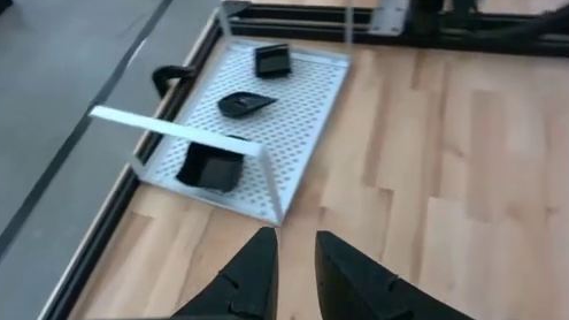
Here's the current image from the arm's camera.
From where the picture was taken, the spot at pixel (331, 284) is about 8.6 cm away.
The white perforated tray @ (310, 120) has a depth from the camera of 57.4 cm.
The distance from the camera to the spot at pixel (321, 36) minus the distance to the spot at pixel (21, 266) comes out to -78.0 cm.
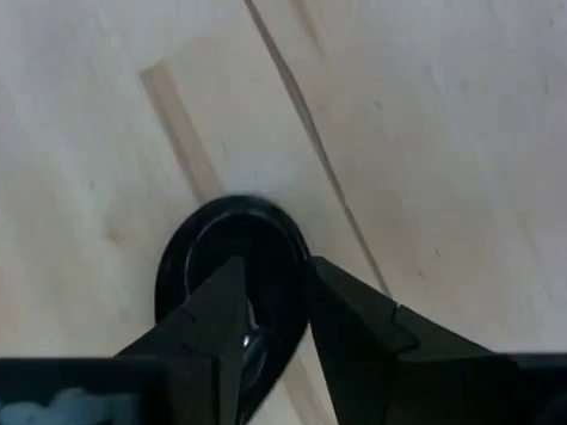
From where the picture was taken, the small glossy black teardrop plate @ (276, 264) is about 12.7 cm away.
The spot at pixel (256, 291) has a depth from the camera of 12.8 cm.
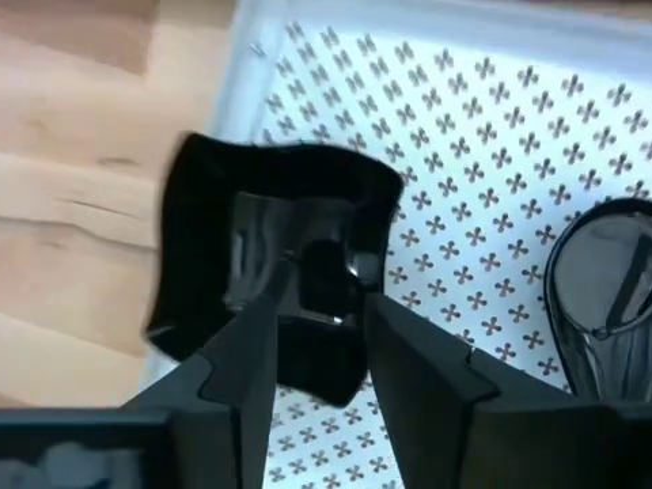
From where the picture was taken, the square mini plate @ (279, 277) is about 18.3 cm away.
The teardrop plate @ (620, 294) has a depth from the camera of 16.1 cm.
